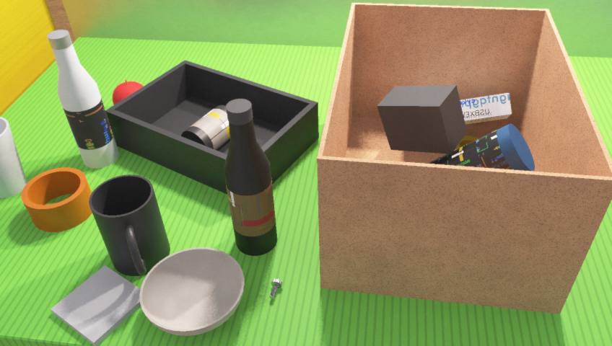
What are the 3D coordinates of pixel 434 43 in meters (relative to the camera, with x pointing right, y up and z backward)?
(0.210, 0.212, -0.895)

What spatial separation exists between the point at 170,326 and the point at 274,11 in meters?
0.76

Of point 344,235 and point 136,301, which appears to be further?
point 136,301

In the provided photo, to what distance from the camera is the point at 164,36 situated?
1273 mm

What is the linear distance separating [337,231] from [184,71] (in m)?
0.55

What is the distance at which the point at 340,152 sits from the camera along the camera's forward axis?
0.81m

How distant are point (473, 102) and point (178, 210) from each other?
487mm

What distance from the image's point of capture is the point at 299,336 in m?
0.67

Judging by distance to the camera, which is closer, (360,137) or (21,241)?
(21,241)

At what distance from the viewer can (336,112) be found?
2.312ft

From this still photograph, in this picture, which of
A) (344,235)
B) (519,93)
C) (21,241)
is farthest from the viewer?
(519,93)

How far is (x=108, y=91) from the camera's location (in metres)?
1.11

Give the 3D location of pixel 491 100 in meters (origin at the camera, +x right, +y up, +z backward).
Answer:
(0.285, 0.112, -0.843)

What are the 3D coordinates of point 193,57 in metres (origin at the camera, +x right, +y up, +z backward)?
(-0.249, 0.257, -1.213)

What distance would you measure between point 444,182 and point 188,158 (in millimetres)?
446

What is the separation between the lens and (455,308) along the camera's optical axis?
68.9cm

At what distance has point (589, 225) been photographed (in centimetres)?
57.9

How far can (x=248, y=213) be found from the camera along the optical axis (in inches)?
28.01

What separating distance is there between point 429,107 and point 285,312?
31.1 centimetres

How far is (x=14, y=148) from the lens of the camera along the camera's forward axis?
0.85 m

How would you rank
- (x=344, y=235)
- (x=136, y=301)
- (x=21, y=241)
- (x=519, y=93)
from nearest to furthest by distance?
(x=344, y=235)
(x=136, y=301)
(x=21, y=241)
(x=519, y=93)

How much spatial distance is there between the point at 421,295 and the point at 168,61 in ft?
2.58
